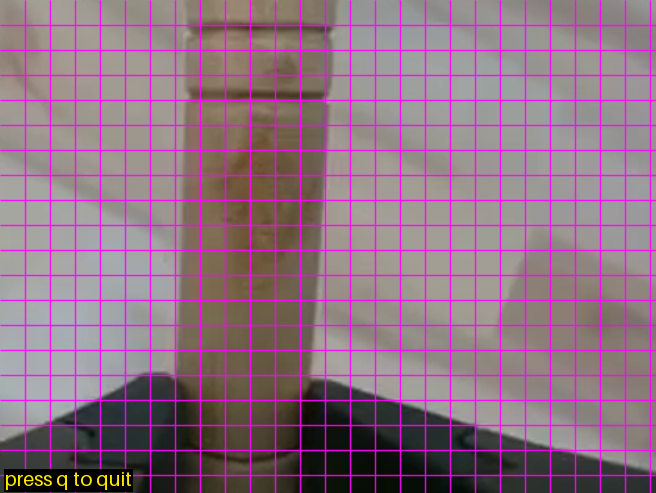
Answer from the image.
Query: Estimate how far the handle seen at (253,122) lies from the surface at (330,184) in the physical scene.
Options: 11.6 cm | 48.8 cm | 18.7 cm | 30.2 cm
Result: 18.7 cm
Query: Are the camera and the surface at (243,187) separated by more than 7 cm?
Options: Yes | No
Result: Yes
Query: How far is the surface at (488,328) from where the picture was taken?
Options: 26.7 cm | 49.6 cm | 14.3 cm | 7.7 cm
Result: 26.7 cm
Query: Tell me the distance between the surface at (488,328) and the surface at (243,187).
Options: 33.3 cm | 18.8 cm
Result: 18.8 cm
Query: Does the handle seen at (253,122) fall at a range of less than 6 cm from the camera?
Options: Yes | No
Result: No
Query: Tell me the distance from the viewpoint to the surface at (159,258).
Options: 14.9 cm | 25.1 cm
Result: 25.1 cm
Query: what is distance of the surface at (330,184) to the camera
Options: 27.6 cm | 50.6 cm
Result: 27.6 cm
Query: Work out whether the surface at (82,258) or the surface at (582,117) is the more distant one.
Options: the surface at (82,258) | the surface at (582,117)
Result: the surface at (582,117)
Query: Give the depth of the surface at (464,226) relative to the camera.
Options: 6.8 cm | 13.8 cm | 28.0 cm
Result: 28.0 cm
